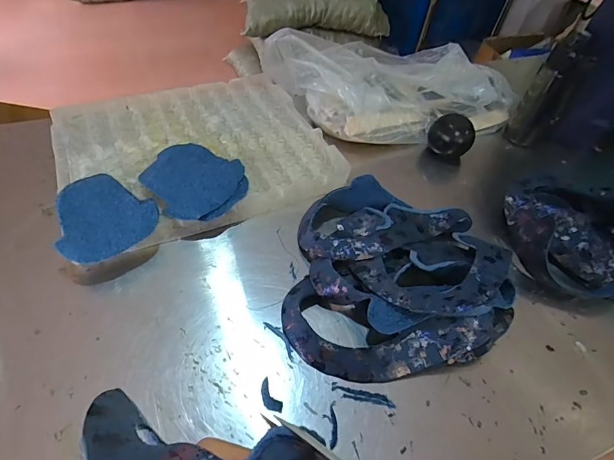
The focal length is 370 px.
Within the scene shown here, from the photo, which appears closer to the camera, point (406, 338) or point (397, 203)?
point (406, 338)

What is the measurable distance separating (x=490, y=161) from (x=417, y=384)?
1.889 feet

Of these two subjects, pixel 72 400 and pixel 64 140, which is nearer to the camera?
pixel 72 400

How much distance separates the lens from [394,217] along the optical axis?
569 millimetres

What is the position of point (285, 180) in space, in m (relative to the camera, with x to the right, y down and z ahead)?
(-0.037, -0.084, 0.630)

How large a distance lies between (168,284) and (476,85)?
739mm

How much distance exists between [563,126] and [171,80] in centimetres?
241.4

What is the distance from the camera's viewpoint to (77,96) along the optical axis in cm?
232.8

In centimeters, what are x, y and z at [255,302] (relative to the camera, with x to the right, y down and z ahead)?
(-6.7, 9.5, 48.2)

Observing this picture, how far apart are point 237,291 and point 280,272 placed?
0.211 ft

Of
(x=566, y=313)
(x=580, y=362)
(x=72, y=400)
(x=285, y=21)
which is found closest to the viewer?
(x=72, y=400)

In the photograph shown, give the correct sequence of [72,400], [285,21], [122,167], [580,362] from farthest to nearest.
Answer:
[285,21] → [122,167] → [580,362] → [72,400]

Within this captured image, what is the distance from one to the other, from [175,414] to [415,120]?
0.663m

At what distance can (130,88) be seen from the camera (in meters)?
2.459

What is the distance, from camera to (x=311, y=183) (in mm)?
615

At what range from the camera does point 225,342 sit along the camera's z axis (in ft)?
1.454

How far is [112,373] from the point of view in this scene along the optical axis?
0.408 m

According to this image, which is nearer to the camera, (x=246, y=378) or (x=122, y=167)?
(x=246, y=378)

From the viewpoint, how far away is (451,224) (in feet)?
1.892

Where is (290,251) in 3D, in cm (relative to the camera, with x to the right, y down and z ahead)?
(-2.5, 3.1, 54.7)

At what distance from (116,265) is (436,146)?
0.604m

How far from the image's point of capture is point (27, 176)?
598 millimetres

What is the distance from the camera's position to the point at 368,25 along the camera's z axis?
2.501 m
